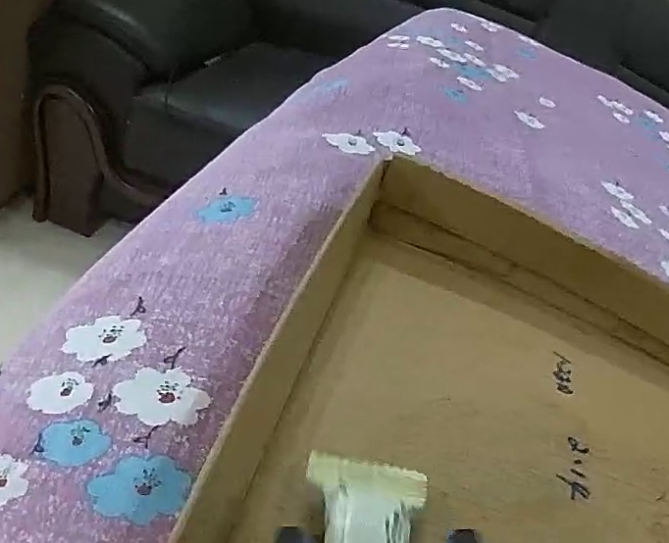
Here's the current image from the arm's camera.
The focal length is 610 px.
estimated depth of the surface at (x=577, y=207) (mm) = 357
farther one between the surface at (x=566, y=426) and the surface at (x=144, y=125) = surface at (x=144, y=125)
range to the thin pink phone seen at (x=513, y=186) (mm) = can't see any thin pink phone
